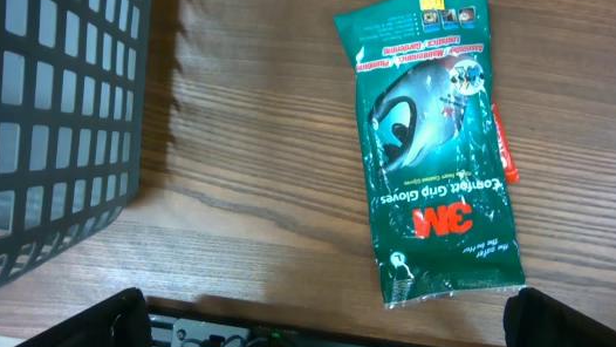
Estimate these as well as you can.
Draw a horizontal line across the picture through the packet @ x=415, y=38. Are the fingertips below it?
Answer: Yes.
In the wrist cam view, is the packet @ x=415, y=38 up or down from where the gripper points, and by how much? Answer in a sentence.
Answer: The vertical component of the packet @ x=415, y=38's offset from the gripper axis, in the wrist image, is 3.2 cm up.
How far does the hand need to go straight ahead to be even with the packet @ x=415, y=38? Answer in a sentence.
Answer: The approach depth from the fingertips to the packet @ x=415, y=38 is about 28.8 cm.
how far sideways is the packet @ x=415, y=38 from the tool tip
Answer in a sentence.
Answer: To line the gripper up with the packet @ x=415, y=38, it needs to move 7.3 cm right.
